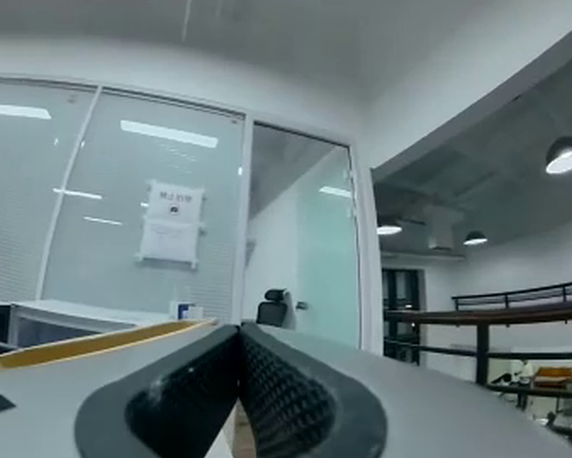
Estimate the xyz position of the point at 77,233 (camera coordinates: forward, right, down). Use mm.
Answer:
(1144, -1142, 51)

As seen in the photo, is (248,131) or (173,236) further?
(248,131)

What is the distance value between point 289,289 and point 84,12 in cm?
296.0

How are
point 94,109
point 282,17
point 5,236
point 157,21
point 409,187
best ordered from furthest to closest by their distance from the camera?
point 409,187 > point 282,17 > point 157,21 > point 94,109 > point 5,236

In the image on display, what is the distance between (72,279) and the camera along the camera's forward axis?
1093 mm

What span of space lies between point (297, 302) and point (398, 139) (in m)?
1.505

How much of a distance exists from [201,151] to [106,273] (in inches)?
37.44

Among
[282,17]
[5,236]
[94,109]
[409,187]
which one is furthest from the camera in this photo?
[409,187]

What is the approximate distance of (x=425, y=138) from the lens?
1685 mm

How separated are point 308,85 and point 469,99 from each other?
1311mm

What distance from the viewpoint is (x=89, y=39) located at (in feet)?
4.380

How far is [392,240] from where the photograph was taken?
15.681ft

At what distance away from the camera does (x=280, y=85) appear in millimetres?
1980

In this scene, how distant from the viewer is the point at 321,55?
228.2 cm

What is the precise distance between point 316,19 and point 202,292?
8.475 feet

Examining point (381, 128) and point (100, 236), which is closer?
point (100, 236)

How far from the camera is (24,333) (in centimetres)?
48.6

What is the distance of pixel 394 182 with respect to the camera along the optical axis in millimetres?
4901

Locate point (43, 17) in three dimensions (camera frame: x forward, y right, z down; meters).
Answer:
(1.159, -2.030, -1.803)

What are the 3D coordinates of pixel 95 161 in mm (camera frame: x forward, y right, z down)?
(1253, -1137, -389)

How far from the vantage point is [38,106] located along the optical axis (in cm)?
111.8

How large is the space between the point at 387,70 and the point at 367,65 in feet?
1.157

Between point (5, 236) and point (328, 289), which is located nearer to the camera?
point (5, 236)
